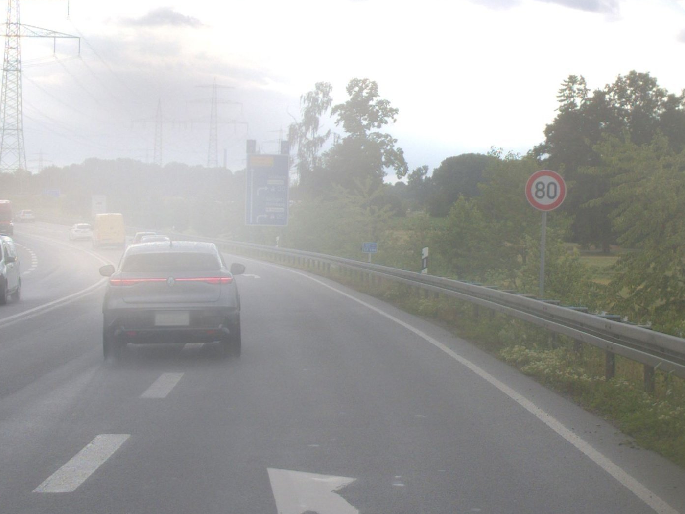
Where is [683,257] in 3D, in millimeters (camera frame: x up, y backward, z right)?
(-13, -43269, 8787)

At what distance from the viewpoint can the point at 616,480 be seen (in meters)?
10.4

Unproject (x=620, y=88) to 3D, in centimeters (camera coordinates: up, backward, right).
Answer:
(240, -2422, 400)

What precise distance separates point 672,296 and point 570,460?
34.3 metres

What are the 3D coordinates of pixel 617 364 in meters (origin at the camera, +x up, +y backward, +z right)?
(-1.16, -18.17, 2.97)

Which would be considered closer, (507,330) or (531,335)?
(531,335)

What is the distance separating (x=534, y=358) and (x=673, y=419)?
7757mm

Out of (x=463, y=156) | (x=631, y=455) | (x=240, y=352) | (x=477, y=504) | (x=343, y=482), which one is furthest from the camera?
(x=463, y=156)

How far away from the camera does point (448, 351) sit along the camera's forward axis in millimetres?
22239

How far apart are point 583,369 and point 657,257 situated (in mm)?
24782

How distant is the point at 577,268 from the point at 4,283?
707 inches

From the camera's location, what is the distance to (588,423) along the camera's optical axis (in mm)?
13837

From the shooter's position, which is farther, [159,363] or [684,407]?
[159,363]

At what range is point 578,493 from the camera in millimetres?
9991

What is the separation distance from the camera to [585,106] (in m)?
24.3

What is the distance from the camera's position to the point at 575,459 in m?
11.5

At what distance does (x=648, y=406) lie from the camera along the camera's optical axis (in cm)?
1461

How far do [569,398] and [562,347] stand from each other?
575 cm

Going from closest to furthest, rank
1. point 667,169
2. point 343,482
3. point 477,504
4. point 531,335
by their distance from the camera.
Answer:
point 477,504 → point 343,482 → point 531,335 → point 667,169

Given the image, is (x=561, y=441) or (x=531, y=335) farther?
(x=531, y=335)

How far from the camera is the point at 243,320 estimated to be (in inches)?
795

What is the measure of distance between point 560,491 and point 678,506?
0.85 metres

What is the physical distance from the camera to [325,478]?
10590mm
